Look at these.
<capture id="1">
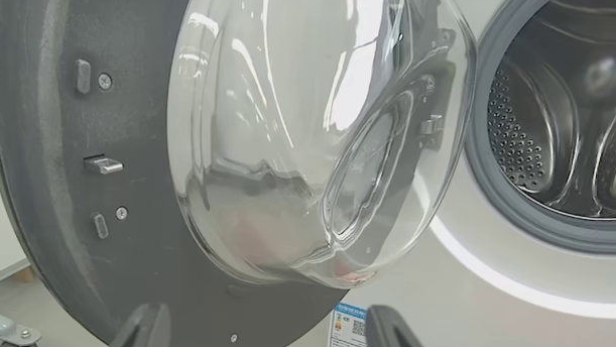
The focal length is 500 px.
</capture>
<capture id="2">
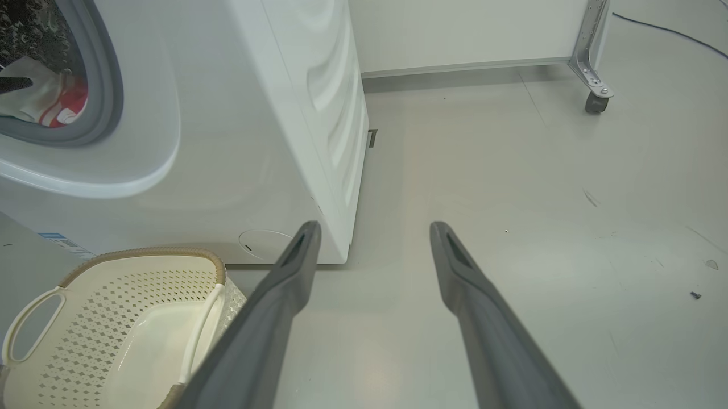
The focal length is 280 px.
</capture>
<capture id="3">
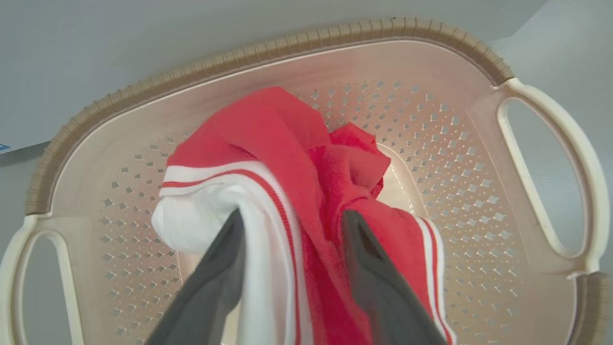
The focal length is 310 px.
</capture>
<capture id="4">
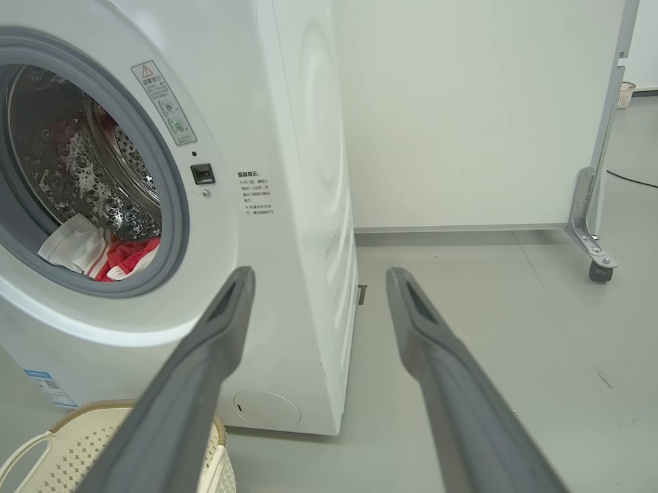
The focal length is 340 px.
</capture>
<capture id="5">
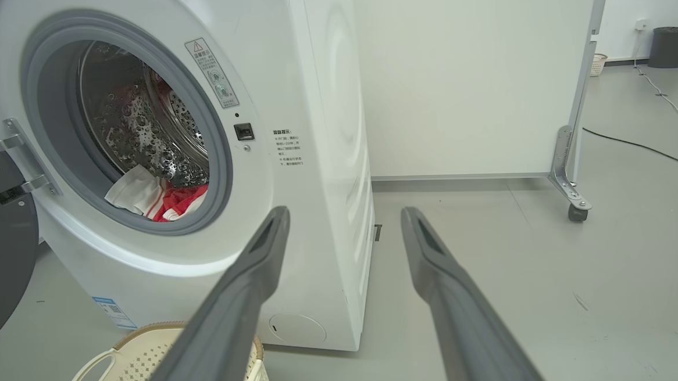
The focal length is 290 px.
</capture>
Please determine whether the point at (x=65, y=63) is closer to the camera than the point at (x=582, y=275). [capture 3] no
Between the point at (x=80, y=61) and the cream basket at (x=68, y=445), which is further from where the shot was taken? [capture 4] Between the cream basket at (x=68, y=445) and the point at (x=80, y=61), the one lying at greater depth is the cream basket at (x=68, y=445).
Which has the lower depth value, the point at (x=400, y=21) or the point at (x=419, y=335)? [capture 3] Of the point at (x=400, y=21) and the point at (x=419, y=335), the shallower in depth is the point at (x=419, y=335).
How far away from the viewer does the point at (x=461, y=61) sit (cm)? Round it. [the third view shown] The point at (x=461, y=61) lies at roughly 17 cm from the camera.
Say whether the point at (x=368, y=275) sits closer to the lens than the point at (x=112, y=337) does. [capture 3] yes
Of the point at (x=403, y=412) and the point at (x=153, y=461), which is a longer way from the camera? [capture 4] Of the point at (x=403, y=412) and the point at (x=153, y=461), the one sitting further away is the point at (x=403, y=412).
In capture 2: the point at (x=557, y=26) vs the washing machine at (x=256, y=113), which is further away Seen from the camera, of the point at (x=557, y=26) and the washing machine at (x=256, y=113) the further one is the point at (x=557, y=26).
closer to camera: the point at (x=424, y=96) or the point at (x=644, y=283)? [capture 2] Of the point at (x=424, y=96) and the point at (x=644, y=283), the shallower in depth is the point at (x=644, y=283).
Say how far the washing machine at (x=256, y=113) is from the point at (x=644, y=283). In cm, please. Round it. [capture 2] The estimated distance from the point at (x=644, y=283) to the washing machine at (x=256, y=113) is 56 cm.
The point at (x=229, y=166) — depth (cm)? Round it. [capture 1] The camera is separated from the point at (x=229, y=166) by 28 cm.
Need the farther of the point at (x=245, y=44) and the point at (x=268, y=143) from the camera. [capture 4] From the camera's viewpoint, the farther of the point at (x=245, y=44) and the point at (x=268, y=143) is the point at (x=268, y=143).
